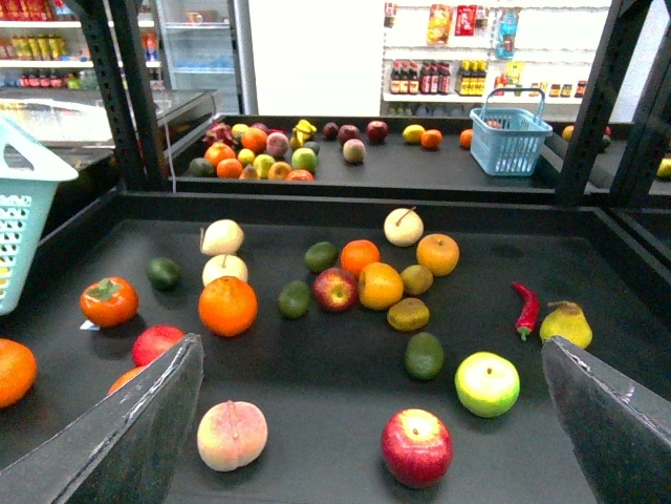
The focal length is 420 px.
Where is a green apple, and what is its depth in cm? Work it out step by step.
Location: (488, 383)
Endpoints: (472, 412), (501, 356)
Size in the image = sqrt((501 - 472)^2 + (412 - 356)^2) = 63 px
Actual size: about 8.6 cm
Depth = focal length * actual size / size in the image = 420 * 8.6 / 63 = 57.3 cm
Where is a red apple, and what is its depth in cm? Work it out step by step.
Location: (416, 447)
Endpoints: (390, 473), (441, 422)
Size in the image = sqrt((441 - 390)^2 + (473 - 422)^2) = 72 px
Actual size: about 8.2 cm
Depth = focal length * actual size / size in the image = 420 * 8.2 / 72 = 47.8 cm
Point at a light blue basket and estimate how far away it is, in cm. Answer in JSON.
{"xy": [21, 221], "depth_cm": 59.0}
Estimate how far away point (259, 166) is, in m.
1.355
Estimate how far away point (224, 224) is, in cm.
90.0
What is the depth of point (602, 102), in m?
0.931
